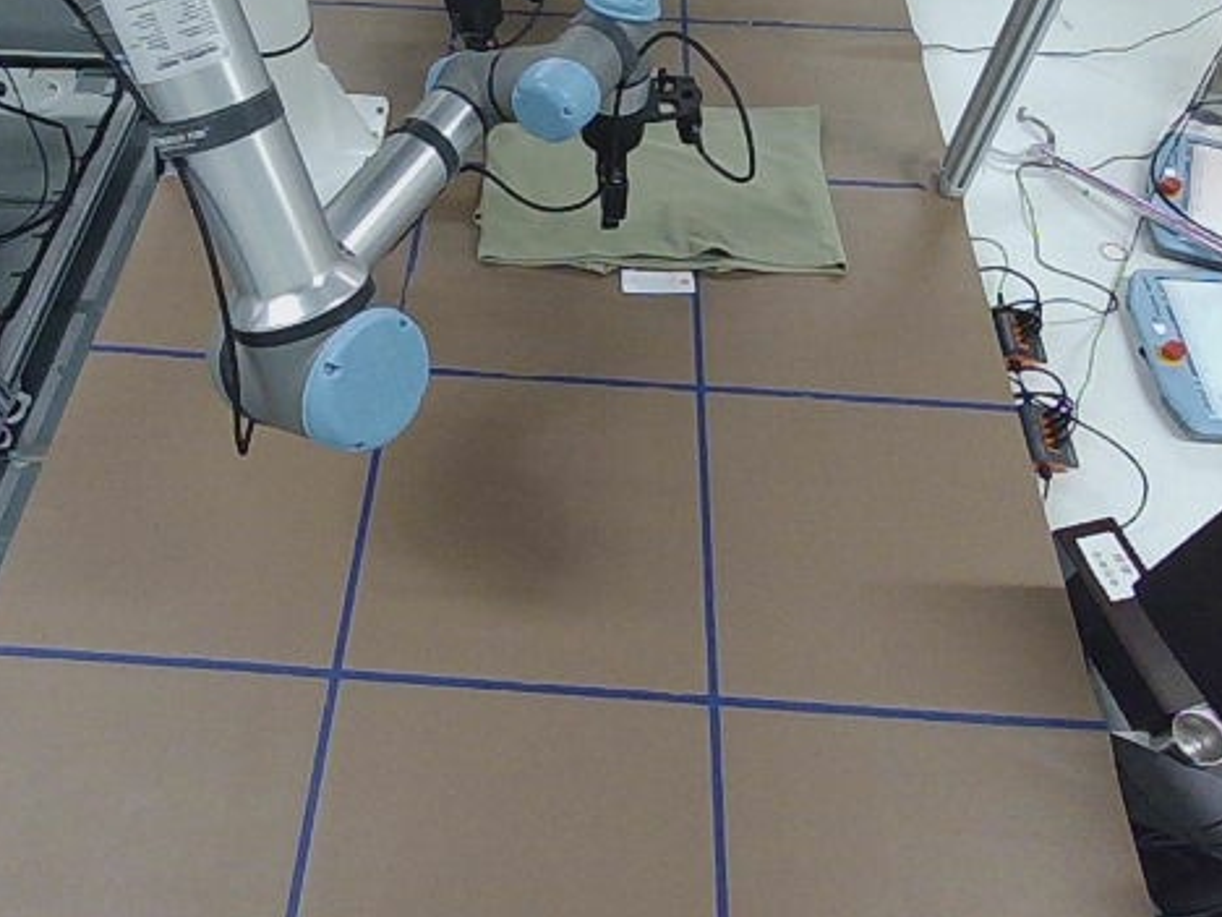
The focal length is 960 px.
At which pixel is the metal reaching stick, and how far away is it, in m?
(1087, 184), 1.605 m
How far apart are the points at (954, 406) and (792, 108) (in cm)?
59.3
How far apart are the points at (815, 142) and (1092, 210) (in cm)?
49.2
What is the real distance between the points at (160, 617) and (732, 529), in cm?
65.0
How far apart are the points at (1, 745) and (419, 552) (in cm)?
46.3
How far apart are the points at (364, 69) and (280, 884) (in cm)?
123.4
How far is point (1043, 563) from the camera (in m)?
1.098
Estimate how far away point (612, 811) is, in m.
0.942
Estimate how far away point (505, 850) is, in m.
0.922
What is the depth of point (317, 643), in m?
1.040
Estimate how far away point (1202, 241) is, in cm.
147.0
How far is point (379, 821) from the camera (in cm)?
93.8
